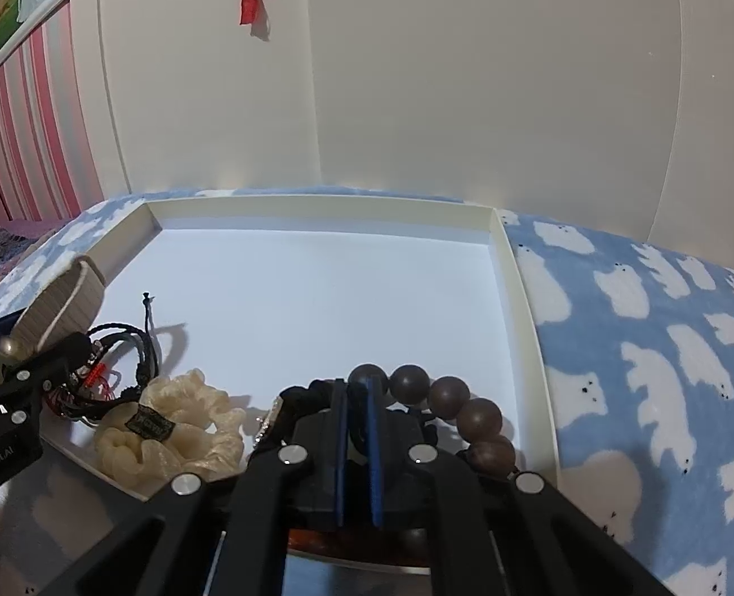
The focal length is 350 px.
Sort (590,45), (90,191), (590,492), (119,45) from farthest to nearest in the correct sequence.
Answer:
(90,191)
(119,45)
(590,45)
(590,492)

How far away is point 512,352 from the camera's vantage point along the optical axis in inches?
7.16

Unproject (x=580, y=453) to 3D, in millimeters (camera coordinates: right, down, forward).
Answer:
(105, 76, 134)

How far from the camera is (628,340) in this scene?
186 millimetres

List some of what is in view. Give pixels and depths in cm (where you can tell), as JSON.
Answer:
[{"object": "black scrunchie", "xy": [306, 398], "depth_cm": 12.7}, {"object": "blue blanket", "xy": [664, 333]}]

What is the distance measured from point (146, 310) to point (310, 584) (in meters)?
0.205

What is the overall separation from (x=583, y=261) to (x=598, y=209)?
4.47 inches

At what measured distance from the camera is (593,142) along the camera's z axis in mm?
270

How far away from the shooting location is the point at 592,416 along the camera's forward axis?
0.149m

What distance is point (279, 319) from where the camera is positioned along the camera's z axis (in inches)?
8.20

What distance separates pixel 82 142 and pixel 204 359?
1.556m

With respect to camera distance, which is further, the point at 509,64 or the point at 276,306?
the point at 509,64

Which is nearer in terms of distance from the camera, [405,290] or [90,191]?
[405,290]

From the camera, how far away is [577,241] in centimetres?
27.7

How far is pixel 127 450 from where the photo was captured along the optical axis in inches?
4.04

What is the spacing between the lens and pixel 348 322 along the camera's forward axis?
0.674ft

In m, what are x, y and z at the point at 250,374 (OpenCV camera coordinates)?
(-0.062, 0.041, 0.176)

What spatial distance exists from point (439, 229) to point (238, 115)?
0.255m
